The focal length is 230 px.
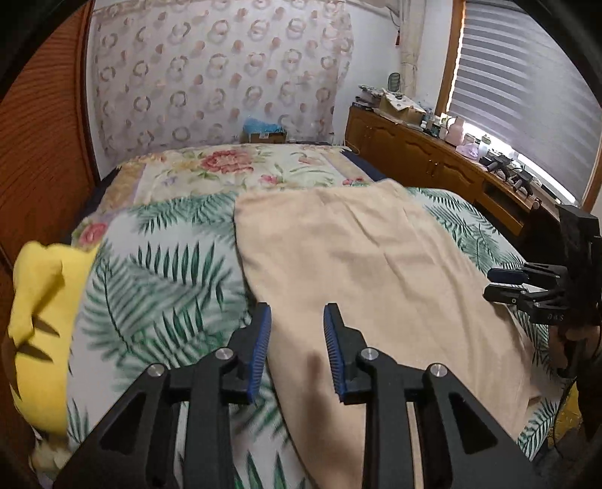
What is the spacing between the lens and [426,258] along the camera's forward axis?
0.206 m

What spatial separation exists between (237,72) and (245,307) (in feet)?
6.250

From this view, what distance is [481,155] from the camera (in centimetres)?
109.1

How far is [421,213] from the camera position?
26.1 cm

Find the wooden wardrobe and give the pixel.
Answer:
(41, 158)

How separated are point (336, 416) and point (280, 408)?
0.109ft

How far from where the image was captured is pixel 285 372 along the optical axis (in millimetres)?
127

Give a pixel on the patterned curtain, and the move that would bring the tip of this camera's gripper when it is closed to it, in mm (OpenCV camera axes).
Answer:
(211, 75), offset (-667, -1360, 1174)

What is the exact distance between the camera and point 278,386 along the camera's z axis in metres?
0.123

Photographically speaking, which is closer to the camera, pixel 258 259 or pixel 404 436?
pixel 404 436

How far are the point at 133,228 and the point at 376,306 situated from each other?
0.912ft

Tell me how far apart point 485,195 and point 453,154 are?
1.063 feet

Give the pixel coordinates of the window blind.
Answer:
(527,87)

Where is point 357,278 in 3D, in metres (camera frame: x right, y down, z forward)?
(0.047, 0.023, 0.182)

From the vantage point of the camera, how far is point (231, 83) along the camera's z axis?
141.3 centimetres

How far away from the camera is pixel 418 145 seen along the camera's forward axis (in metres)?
1.307

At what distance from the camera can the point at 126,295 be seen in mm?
169

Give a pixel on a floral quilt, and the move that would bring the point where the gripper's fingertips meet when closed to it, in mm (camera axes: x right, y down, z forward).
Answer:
[233, 169], offset (-294, -396, 847)

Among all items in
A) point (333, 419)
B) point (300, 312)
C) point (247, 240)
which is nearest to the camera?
point (333, 419)

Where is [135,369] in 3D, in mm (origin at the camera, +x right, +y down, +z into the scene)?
(-122, 89, 123)

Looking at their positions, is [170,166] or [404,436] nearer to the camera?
[404,436]
